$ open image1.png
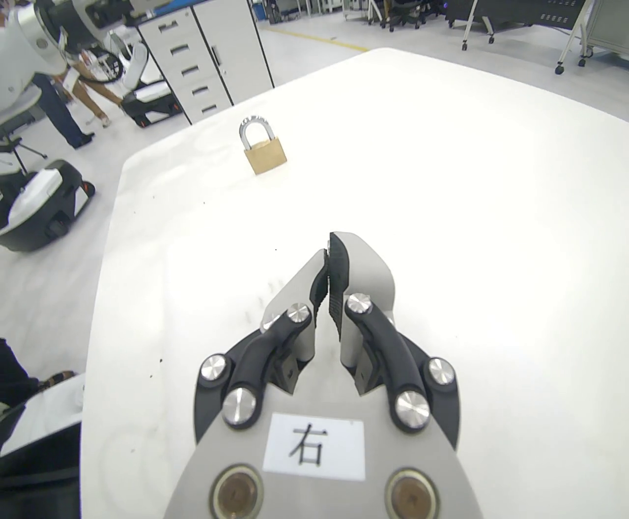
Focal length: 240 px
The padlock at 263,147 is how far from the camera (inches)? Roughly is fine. 11
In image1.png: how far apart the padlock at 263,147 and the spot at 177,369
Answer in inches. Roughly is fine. 10
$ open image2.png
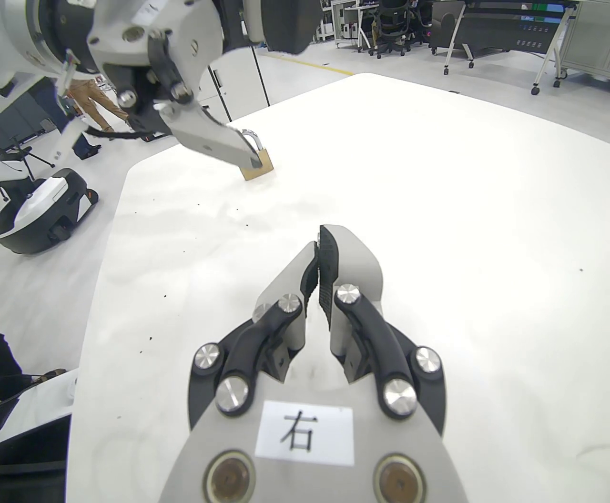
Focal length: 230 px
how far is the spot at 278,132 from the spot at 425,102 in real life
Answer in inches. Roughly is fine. 10
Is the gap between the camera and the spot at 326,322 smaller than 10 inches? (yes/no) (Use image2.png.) yes
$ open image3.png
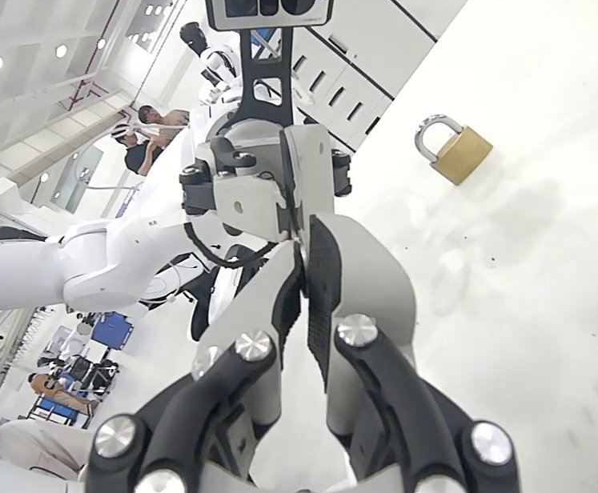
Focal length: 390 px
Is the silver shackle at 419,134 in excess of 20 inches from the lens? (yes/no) no
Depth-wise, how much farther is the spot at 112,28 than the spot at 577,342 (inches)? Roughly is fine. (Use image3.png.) 215
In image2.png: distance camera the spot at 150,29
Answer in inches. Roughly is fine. 4
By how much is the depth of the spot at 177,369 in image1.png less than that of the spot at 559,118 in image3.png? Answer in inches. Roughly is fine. 4
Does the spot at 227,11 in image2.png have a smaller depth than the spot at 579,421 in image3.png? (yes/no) yes
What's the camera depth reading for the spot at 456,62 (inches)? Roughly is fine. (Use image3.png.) 18
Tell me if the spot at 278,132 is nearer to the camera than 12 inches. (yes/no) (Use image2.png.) no
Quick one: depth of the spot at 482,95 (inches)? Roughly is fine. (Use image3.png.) 15
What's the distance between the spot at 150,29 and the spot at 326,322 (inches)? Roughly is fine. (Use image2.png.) 8
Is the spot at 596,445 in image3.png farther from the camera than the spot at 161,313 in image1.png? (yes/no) no
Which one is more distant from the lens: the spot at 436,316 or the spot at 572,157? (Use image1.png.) spot at 572,157
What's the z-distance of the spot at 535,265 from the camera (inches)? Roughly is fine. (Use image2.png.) 6
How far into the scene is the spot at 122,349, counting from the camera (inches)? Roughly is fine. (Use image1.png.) 7
